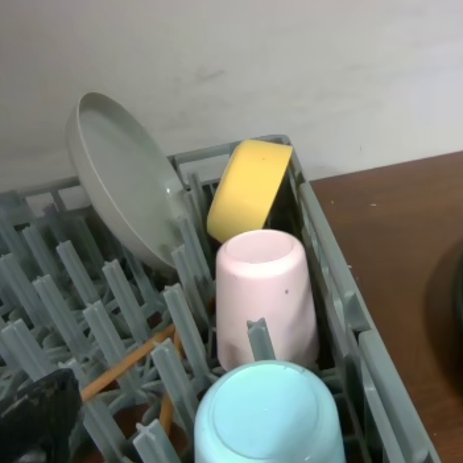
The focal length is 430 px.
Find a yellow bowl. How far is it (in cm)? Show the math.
Pixel: (252, 178)
Edges: (220, 180), (273, 201)
Apparent span = sqrt((273 - 220)^2 + (201 - 180)^2) = 57 px
True span ≈ 5.0 cm
Depth = focal length * true span / apparent span = 430 * 5.0 / 57 = 37.7 cm
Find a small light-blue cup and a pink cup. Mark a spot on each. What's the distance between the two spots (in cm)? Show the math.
Small light-blue cup: pixel (267, 424), depth ≈ 16.2 cm
Pink cup: pixel (263, 290), depth ≈ 25.7 cm
Offset across the image ≈ 4.0 cm
Depth offset = 25.7 - 16.2 = 9.5 cm
Distance = sqrt(offset across the image^2 + depth offset^2) = sqrt(4.0^2 + 9.5^2) = 10.3 cm
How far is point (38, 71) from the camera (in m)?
0.524
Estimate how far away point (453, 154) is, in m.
0.618
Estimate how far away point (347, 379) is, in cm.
25.9
